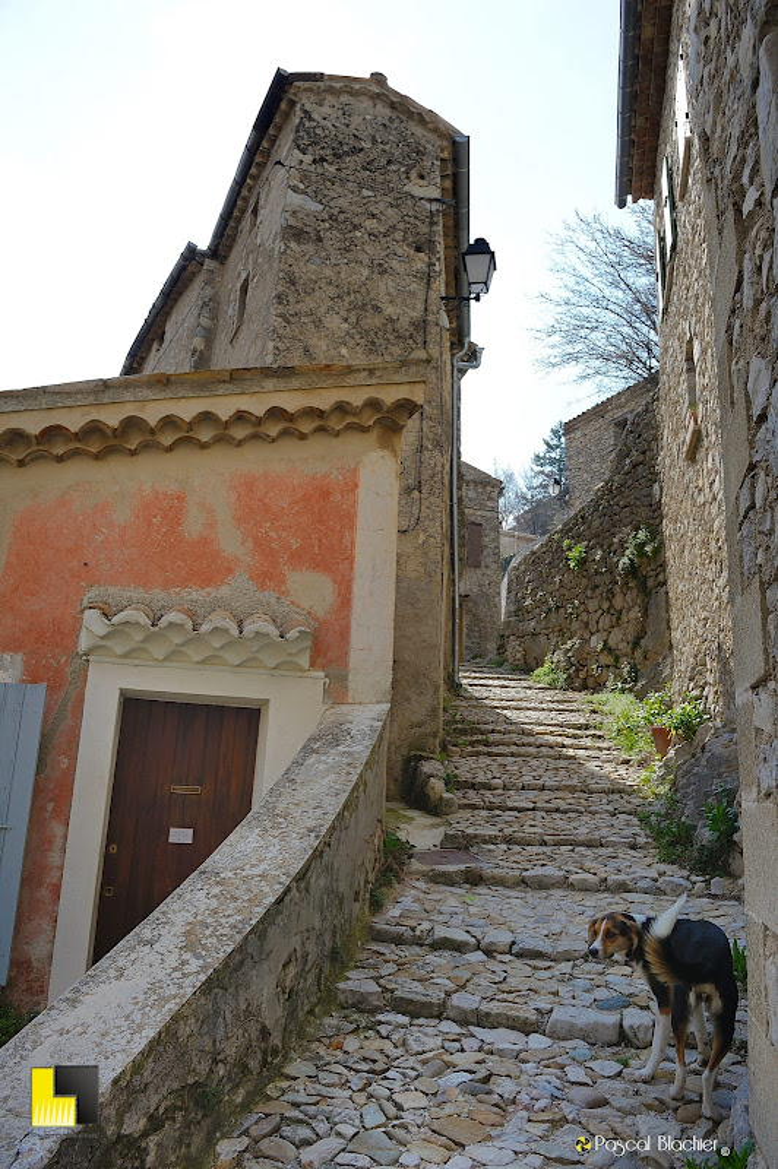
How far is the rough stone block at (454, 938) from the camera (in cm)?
426.6
